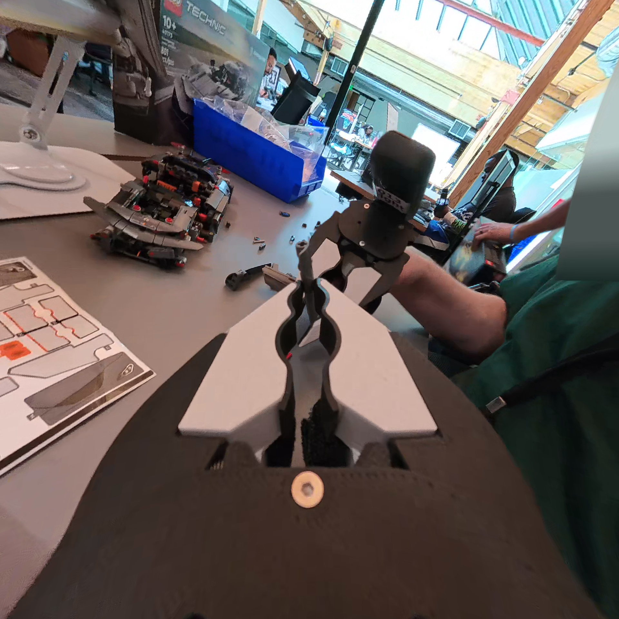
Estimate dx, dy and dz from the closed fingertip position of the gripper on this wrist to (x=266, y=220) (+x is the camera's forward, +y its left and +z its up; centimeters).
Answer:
(34.5, 8.3, 15.5)

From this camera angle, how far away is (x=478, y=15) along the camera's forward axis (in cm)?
423.0

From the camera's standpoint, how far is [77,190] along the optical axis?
0.32 m

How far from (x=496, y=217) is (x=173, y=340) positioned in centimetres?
224.1

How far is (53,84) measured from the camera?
0.31 meters

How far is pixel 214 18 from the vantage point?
20.19 inches

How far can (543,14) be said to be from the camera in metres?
3.83

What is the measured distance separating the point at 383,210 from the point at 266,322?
0.689 feet

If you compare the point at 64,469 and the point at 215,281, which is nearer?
the point at 64,469

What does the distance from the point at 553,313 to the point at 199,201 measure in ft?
1.38

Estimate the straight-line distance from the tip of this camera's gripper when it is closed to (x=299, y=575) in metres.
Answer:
0.12

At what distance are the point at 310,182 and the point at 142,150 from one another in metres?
0.37

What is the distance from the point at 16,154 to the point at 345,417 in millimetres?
480

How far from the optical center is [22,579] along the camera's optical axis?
109 millimetres

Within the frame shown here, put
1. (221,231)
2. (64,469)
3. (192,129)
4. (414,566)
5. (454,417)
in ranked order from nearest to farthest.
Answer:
(414,566)
(454,417)
(64,469)
(221,231)
(192,129)

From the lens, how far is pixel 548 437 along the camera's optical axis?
0.20 metres

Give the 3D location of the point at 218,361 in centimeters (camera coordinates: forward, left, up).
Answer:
(8.3, 2.9, -1.7)

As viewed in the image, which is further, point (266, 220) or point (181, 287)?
point (266, 220)

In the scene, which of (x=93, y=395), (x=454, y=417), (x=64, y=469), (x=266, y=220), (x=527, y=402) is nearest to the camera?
(x=454, y=417)

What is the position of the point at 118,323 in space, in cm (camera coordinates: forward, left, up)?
(21.3, 15.7, -1.2)

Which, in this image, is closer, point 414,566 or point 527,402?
point 414,566

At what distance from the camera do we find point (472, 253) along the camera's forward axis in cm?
109.6

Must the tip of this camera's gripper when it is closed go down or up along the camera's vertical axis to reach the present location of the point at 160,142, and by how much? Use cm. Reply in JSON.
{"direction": "up", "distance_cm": 34.0}

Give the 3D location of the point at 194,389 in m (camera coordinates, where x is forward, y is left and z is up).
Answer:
(0.073, 0.033, -0.023)

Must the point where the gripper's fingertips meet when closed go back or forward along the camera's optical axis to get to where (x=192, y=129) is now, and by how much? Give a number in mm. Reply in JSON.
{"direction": "forward", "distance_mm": 461}

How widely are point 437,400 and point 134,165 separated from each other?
565 millimetres

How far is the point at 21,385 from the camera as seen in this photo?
0.16 m
